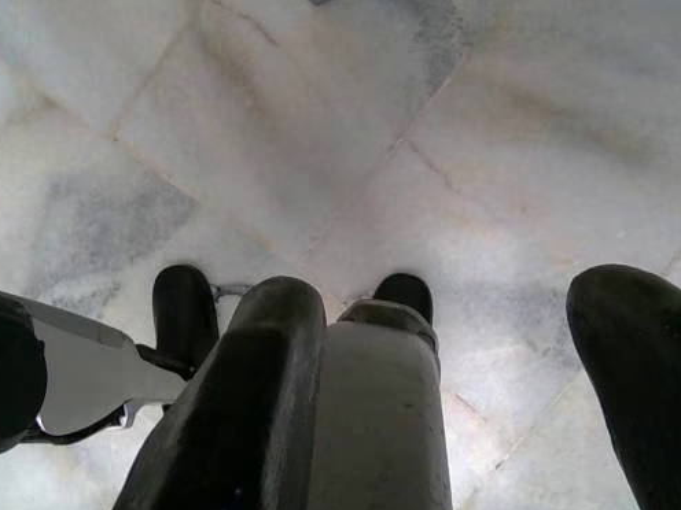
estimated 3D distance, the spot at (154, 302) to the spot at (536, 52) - 0.515 meters
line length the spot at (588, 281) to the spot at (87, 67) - 0.709 meters
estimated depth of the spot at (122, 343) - 0.424 meters
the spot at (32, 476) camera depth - 0.690 meters
